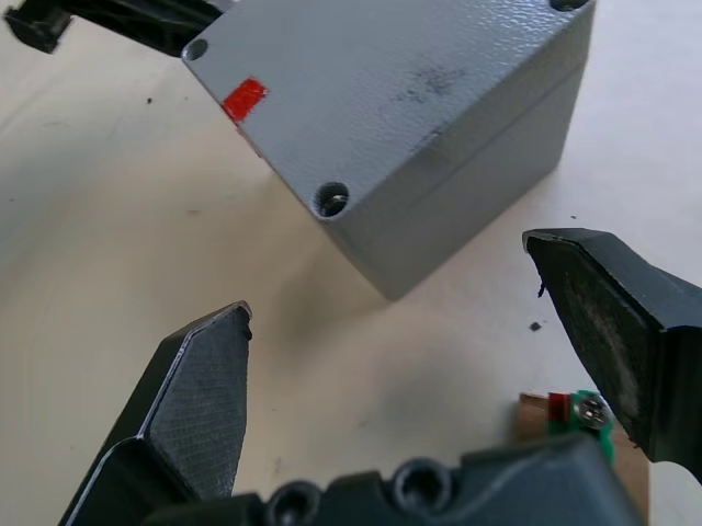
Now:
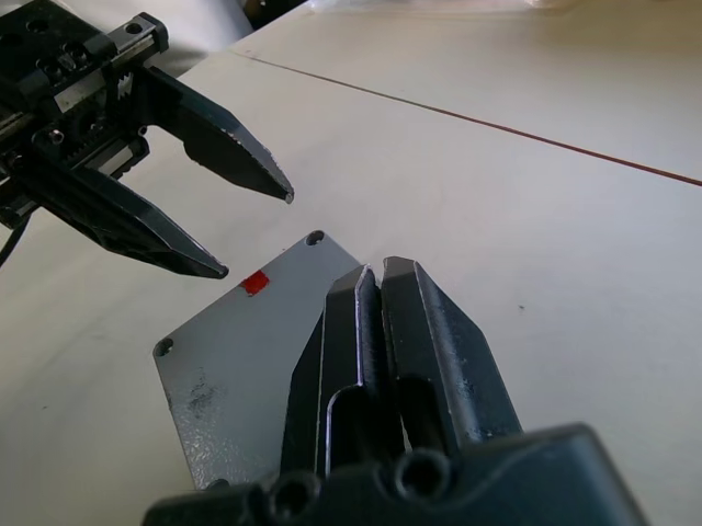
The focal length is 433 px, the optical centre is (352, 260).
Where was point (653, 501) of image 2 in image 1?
out of view
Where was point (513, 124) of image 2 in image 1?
out of view
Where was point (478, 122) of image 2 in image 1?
out of view
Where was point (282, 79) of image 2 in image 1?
out of view
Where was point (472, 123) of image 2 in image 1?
out of view
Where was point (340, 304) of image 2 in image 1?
on the gripper
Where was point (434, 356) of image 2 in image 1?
on the gripper
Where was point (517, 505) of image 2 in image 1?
on the gripper
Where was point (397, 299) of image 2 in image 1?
on the gripper
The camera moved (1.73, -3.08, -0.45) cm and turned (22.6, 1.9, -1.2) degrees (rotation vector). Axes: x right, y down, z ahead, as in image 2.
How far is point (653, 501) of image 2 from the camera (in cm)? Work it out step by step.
In image 1: out of view, so can't triangulate
Depth by eye ≈ 12.2 cm
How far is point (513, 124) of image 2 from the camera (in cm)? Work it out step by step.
In image 1: out of view, so can't triangulate
Depth by eye ≈ 27.2 cm
